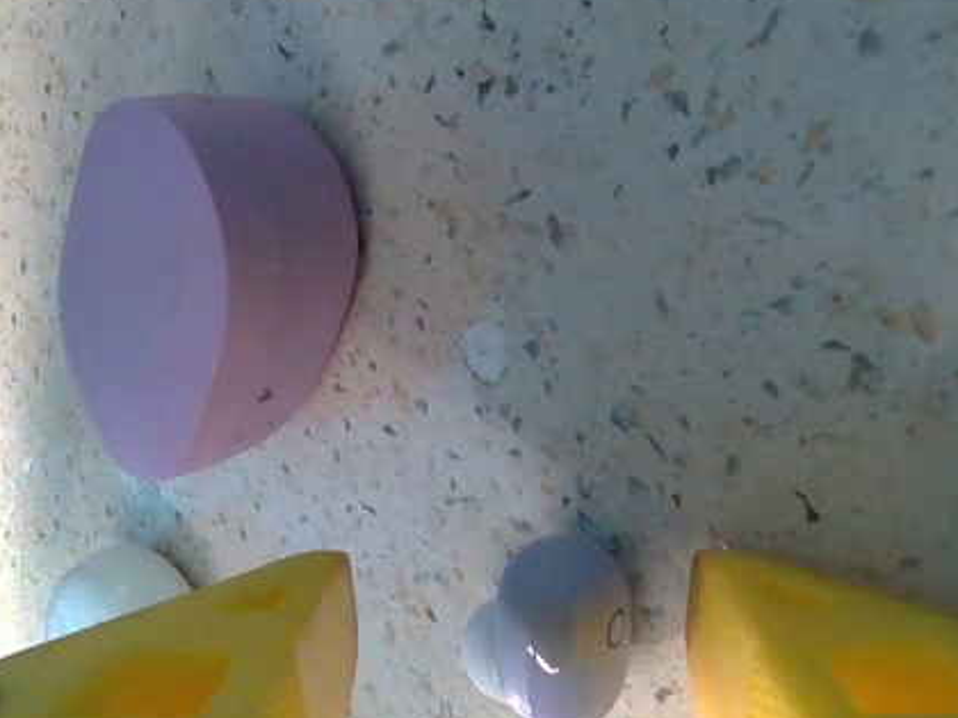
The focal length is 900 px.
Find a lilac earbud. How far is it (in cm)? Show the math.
Location: (550, 657)
Opposite edges: (512, 708), (611, 555)
Span in pixels = √((611 − 512)² + (708 − 555)²) = 182 px
Physical span ≈ 2.0 cm
Depth = focal length × physical span / span in pixels = 900 × 2.0 / 182 = 9.9 cm
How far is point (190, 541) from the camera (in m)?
0.177
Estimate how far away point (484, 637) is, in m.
0.106
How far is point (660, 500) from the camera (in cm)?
9.8
